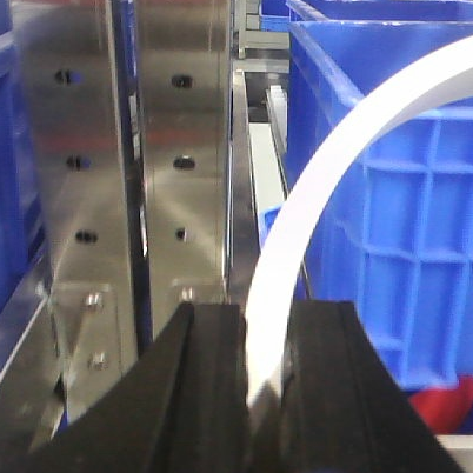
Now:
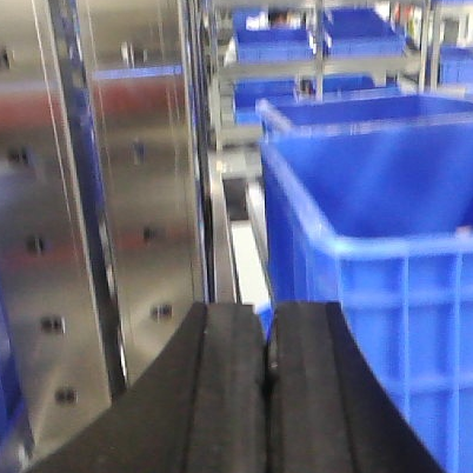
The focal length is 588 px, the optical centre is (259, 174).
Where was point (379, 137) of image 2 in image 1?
[414, 32]
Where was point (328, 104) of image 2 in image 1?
[363, 1]
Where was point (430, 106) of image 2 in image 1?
[468, 14]
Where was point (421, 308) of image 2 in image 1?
[444, 181]
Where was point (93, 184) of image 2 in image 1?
[125, 24]
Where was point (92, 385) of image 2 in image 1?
[111, 229]
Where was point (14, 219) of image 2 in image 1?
[44, 51]
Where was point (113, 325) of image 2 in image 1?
[135, 175]
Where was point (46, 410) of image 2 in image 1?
[66, 248]
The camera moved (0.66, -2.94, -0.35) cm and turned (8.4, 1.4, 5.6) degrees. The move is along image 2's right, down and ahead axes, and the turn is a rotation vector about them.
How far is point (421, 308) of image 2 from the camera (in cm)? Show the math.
Same point in image 1: (444, 181)
Lens distortion: small
Corrected for the turn = (444, 181) rotated by (-8.4, -1.4, -5.6) degrees = (434, 250)
Disparity in y = 250 − 308 = -58 px
Pixels from centre = 250 − 174 = 76 px
Depth = (focal length × move down − pixels from centre × move ahead) / disparity = (588 × (-2.94) − 76 × (-0.35)) / (-58) = (-1728.72 − (-26.6)) / (-58) = -1702.12 / (-58) = 29.3 cm
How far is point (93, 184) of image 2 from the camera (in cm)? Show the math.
Same point in image 1: (125, 24)
Lens distortion: small
Corrected for the turn = (125, 24) rotated by (-8.4, -1.4, -5.6) degrees = (104, 126)
Disparity in y = 126 − 184 = -58 px
Pixels from centre = 126 − 174 = -48 px
Depth = (focal length × move down − pixels from centre × move ahead) / disparity = (588 × (-2.94) − (-48) × (-0.35)) / (-58) = (-1728.72 − 16.8) / (-58) = -1745.52 / (-58) = 30.1 cm
